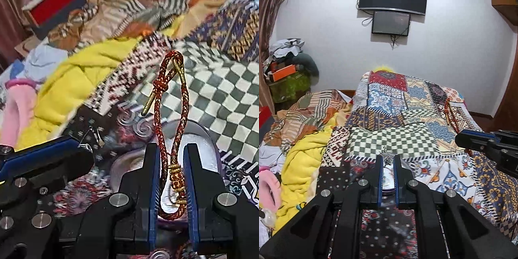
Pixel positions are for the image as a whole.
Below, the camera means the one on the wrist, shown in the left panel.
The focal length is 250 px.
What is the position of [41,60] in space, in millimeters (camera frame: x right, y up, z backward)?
(-277, 201, -712)

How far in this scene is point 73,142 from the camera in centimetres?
15.1

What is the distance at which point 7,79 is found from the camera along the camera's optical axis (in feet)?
2.676

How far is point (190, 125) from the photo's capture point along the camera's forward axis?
8.88 inches

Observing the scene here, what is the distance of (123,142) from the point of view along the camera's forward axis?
10.59 inches

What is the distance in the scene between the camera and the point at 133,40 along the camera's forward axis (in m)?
0.453

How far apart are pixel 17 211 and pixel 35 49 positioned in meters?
0.768

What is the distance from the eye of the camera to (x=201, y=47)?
12.84 inches

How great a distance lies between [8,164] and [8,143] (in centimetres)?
52.5

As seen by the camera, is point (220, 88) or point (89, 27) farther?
point (89, 27)

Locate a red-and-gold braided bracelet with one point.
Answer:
(173, 106)

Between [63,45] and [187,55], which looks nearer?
[187,55]

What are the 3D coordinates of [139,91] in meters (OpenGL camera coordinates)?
(0.011, 0.044, -0.287)

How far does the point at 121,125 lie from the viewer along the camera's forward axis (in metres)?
0.274

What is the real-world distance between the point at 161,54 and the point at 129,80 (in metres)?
0.062

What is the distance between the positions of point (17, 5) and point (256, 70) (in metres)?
1.637

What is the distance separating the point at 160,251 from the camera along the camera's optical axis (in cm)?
19.9

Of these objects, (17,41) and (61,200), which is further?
(17,41)
